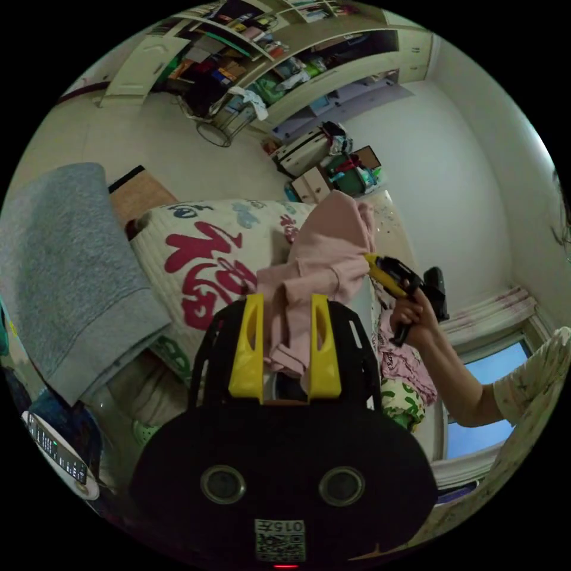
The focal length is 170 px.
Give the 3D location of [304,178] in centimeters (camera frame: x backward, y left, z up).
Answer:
(-198.0, -24.2, 154.0)

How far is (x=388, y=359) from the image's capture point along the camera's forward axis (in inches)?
50.97

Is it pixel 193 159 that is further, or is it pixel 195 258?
pixel 193 159

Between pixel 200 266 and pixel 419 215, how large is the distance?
308.0 cm

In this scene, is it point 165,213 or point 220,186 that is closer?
point 165,213

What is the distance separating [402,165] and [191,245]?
3147 millimetres

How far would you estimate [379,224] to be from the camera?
7.675 feet

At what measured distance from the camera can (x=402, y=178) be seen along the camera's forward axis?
1.889 m

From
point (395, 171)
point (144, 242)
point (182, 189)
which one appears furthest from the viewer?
point (395, 171)

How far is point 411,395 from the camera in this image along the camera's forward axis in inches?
41.39

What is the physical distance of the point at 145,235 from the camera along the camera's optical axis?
233 millimetres

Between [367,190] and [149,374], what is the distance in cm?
304.4

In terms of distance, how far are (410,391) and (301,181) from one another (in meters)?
2.742

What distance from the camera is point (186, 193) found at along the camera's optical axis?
37.37 inches

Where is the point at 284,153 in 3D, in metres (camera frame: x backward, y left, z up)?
(-2.084, 0.040, 2.157)

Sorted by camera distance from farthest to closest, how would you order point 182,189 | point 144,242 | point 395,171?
point 395,171, point 182,189, point 144,242

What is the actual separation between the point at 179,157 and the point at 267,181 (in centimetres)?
119.5

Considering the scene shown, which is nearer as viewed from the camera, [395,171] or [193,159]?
[193,159]

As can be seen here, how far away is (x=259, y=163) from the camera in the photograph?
6.090 ft

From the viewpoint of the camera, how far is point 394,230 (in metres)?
2.273

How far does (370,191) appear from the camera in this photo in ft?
7.257

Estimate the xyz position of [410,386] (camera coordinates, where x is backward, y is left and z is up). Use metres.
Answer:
(-1.141, -1.142, -0.875)

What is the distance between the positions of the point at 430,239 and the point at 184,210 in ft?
10.452
